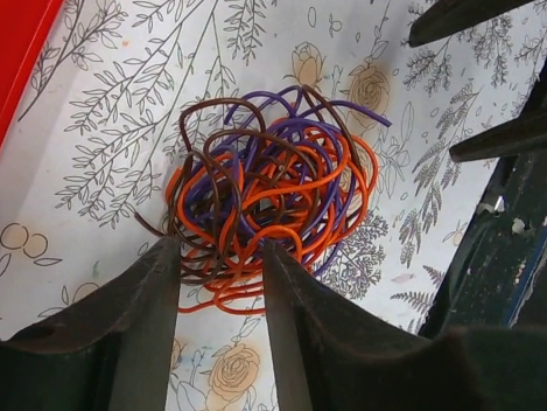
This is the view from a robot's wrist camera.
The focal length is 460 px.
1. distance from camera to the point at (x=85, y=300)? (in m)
around 0.090 m
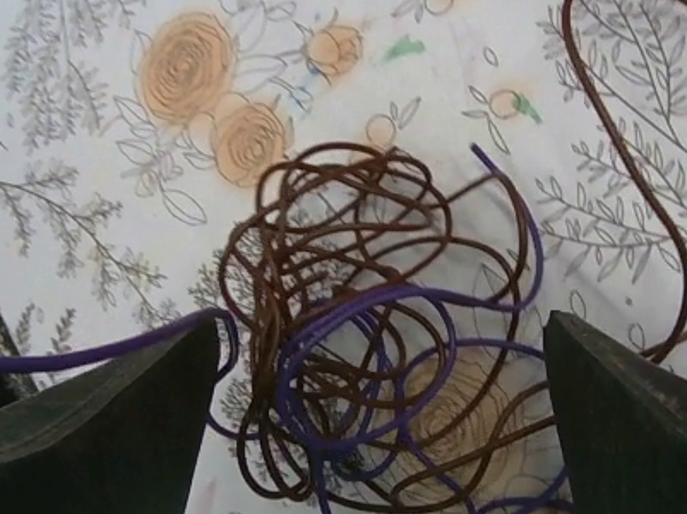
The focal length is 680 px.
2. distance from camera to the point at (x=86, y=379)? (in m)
around 0.106 m
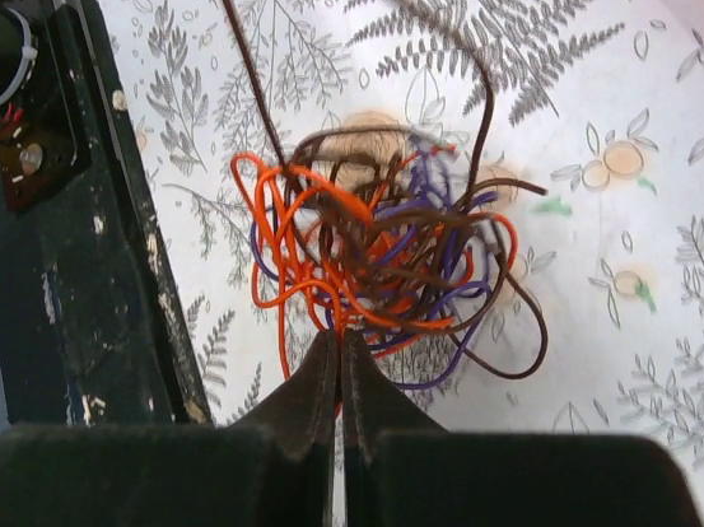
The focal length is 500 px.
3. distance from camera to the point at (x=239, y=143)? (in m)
around 0.245 m
